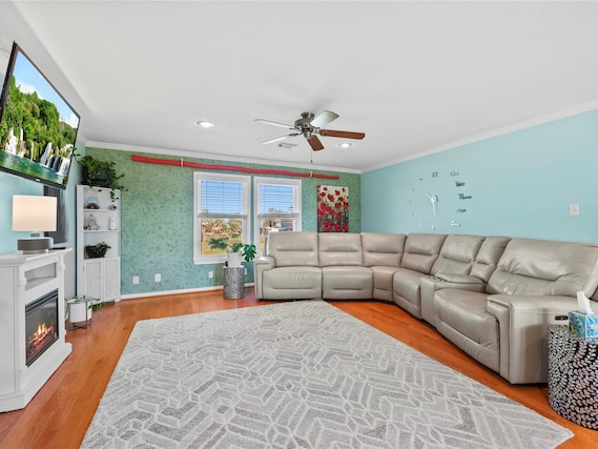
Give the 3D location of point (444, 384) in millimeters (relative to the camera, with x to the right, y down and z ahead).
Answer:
(1045, 1147, 1989)

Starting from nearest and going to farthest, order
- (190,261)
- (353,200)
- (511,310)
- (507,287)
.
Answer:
(511,310) → (507,287) → (190,261) → (353,200)

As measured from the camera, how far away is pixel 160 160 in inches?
179

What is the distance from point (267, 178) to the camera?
538 centimetres

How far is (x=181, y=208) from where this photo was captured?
4764 millimetres

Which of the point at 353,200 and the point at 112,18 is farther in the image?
the point at 353,200

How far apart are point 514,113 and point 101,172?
5238 millimetres

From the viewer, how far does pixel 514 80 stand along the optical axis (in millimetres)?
2334

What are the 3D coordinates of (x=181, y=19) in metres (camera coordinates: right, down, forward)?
(-0.70, -1.22, 1.69)

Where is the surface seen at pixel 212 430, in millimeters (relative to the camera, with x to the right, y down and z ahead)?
(-483, 1160, 1593)

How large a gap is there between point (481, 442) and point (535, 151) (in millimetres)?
3163

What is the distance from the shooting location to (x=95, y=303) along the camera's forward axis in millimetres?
3878

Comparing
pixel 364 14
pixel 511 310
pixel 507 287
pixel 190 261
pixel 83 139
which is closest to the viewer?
pixel 364 14

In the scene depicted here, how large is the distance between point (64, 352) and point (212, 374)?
4.62ft

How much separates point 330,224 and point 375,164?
1543 mm

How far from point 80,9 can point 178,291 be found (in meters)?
3.96

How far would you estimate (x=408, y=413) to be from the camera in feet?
5.57

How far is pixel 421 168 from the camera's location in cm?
468

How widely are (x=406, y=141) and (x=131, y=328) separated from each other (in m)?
4.30

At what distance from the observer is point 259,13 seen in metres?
1.62

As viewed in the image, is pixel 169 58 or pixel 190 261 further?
pixel 190 261

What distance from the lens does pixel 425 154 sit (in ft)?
15.1
